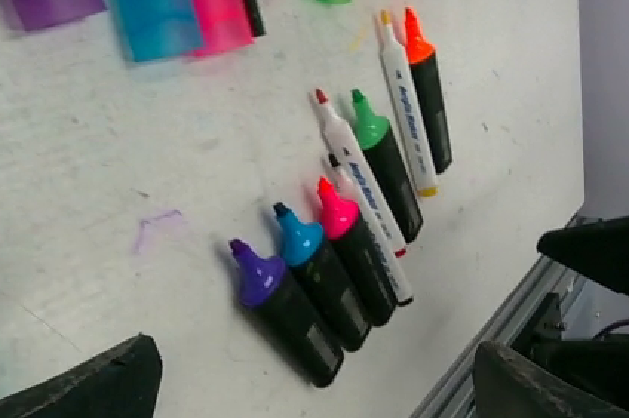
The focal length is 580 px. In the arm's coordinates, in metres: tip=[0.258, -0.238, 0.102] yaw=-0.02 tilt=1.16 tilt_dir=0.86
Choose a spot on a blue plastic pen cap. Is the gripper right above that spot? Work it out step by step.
Blue plastic pen cap: pixel (159, 28)
Spot straight below the gripper: (106, 320)
Gap right in the image ~ 0.013 m
Gap up in the image ~ 0.098 m
Image right, in the arm's axes = (cos(yaw), sin(yaw)) = (cos(-0.02), sin(-0.02)) = (1.000, -0.020)
Image up, in the arm's axes = (-sin(yaw), cos(yaw)) = (0.020, 1.000)
Move = gap right * image right + gap up * image up = 0.013 * (1.000, -0.020) + 0.098 * (0.020, 1.000) = (0.015, 0.098) m
Target = tip + move = (0.258, -0.238) + (0.015, 0.098) = (0.273, -0.140) m
Length of the move = sqrt(0.015**2 + 0.098**2) = 0.099 m
Lined up (within 0.02 m)? 0.099 >= 0.02, so no
